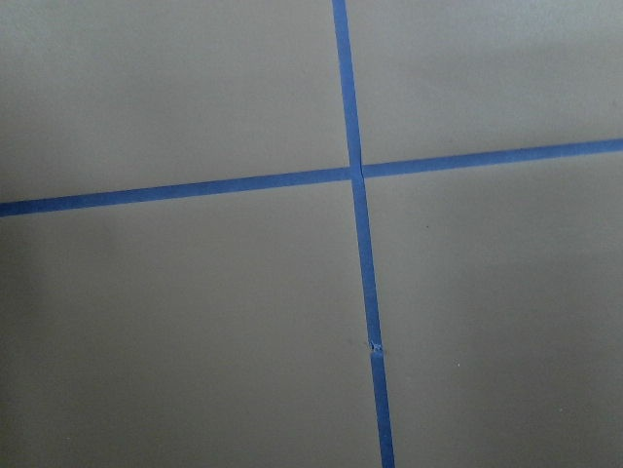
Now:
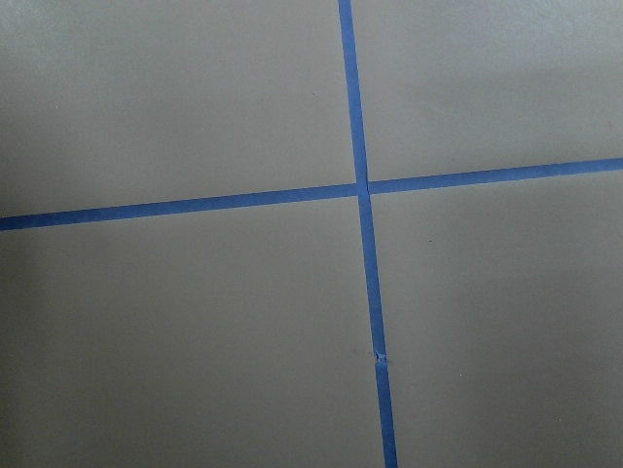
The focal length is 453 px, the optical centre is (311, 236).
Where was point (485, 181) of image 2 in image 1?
[484, 164]
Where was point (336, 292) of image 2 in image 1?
[329, 281]
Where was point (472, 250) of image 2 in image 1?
[471, 235]
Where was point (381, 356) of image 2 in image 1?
[376, 346]
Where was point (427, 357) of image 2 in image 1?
[424, 346]
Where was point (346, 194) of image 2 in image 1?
[339, 178]
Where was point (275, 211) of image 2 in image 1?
[266, 196]
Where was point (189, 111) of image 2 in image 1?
[173, 92]
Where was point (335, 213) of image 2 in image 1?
[328, 198]
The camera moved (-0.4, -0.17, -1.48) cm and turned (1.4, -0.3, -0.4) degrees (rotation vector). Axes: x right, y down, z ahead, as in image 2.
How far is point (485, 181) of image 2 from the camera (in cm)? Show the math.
In image 1: (484, 164)
Lens distortion: small
Without the rotation = (484, 164) rotated by (-1.4, 0.3, 0.4) degrees = (487, 176)
Disparity in y = 176 - 181 = -5 px, too small to triangulate
Depth ≈ 36.3 cm
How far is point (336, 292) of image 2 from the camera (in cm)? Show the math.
In image 1: (329, 281)
Lens distortion: small
Without the rotation = (329, 281) rotated by (-1.4, 0.3, 0.4) degrees = (331, 292)
Disparity in x = 331 - 336 = -5 px, too small to triangulate
Depth ≈ 35.8 cm
